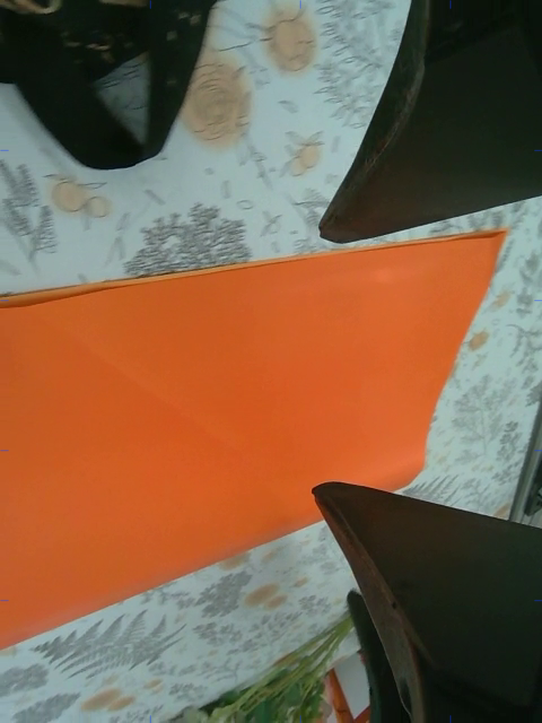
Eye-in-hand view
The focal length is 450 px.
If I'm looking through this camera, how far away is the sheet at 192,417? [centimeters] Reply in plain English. Estimated at 27.2 centimetres.
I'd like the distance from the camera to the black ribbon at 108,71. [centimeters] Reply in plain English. Around 15.1 centimetres.
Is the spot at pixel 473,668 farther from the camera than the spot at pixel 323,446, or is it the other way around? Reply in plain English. It would be the spot at pixel 323,446.
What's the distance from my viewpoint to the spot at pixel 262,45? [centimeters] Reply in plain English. The depth is 17.1 centimetres.
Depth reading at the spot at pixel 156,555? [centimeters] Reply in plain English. Roughly 34.1 centimetres from the viewpoint.
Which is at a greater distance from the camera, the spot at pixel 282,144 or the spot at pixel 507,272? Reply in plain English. The spot at pixel 507,272 is the farther one.
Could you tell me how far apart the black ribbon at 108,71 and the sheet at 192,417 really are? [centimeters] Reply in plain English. Just about 18.1 centimetres.
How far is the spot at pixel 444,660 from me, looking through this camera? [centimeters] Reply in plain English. Somewhere near 6.3 centimetres.
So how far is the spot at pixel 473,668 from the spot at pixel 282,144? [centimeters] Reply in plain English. Just about 19.6 centimetres.
